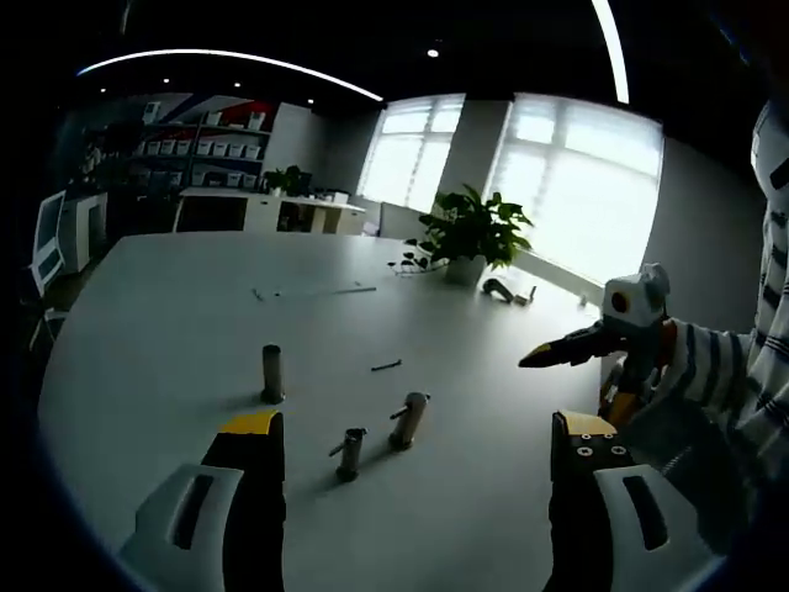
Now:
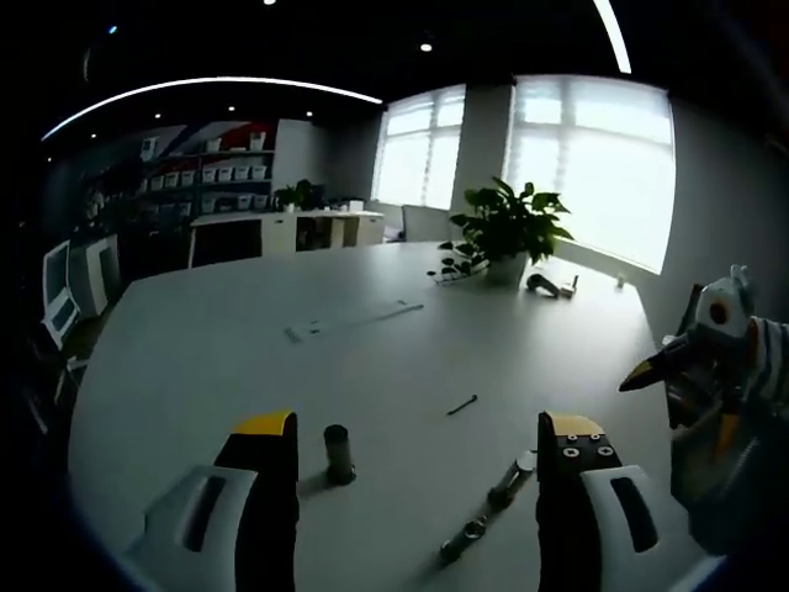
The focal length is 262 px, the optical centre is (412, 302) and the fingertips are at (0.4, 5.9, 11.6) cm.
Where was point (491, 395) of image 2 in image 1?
[416, 363]
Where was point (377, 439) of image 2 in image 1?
[312, 381]
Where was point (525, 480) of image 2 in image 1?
[418, 419]
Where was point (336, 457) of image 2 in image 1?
[269, 377]
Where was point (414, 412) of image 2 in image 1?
[345, 364]
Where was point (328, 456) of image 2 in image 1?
[264, 377]
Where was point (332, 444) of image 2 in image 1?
[267, 359]
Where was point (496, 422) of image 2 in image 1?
[411, 381]
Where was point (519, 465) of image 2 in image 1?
[408, 400]
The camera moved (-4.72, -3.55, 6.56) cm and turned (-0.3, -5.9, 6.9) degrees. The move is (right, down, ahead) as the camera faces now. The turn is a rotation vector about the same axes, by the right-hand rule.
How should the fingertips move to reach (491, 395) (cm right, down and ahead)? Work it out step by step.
Same point in image 1: (416, 363)
Lens distortion: too large to triangulate
Estimated depth ≈ 32.4 cm
Right of the camera ≈ 10.6 cm
Down from the camera ≈ 12.5 cm
From the fingertips = (right, down, depth) - fingertips = (10.6, 12.5, 32.4) - (0.4, 5.9, 11.6) = (10.2, 6.6, 20.8) cm
Between the fingers? no
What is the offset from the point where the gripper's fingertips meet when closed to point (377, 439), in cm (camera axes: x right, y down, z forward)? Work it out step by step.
Same point in image 1: (312, 381)
Lens distortion: too large to triangulate
Estimated depth ≈ 24.1 cm
Right of the camera ≈ -3.5 cm
Down from the camera ≈ 14.2 cm
From the fingertips = (right, down, depth) - fingertips = (-3.5, 14.2, 24.1) - (0.4, 5.9, 11.6) = (-3.9, 8.3, 12.5) cm
Between the fingers? no
